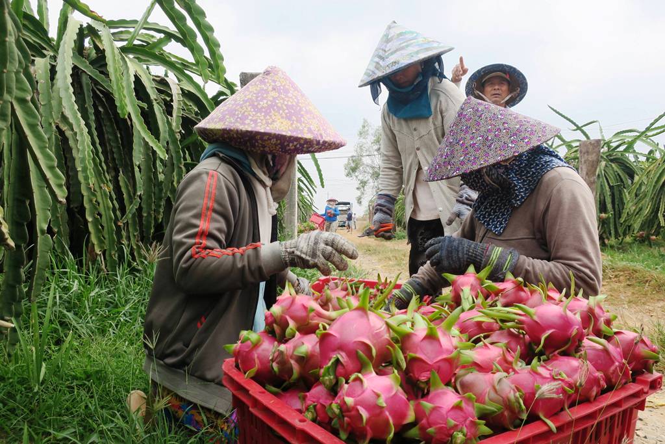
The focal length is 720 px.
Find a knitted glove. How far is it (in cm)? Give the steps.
Location: (469, 255)
Edges: (425, 251), (517, 262)
Apparent size = √((517 − 425)² + (262 − 251)²) = 93 px
Real size ≈ 21.6 cm
Distance from the camera = focal length × real size / apparent size = 720 × 21.6 / 93 = 167.2 cm
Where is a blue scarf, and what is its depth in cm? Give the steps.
Location: (509, 185)
Edges: (475, 214), (552, 150)
Apparent size = √((552 − 475)² + (214 − 150)²) = 100 px
Real size ≈ 25.6 cm
Distance from the camera = focal length × real size / apparent size = 720 × 25.6 / 100 = 184.3 cm
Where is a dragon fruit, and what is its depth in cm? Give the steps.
Location: (353, 341)
Edges: (321, 381), (380, 316)
Apparent size = √((380 − 321)² + (381 − 316)²) = 88 px
Real size ≈ 13.5 cm
Distance from the camera = focal length × real size / apparent size = 720 × 13.5 / 88 = 110.5 cm
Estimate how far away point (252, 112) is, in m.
1.659
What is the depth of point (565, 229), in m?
1.702
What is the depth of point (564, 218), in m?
1.710
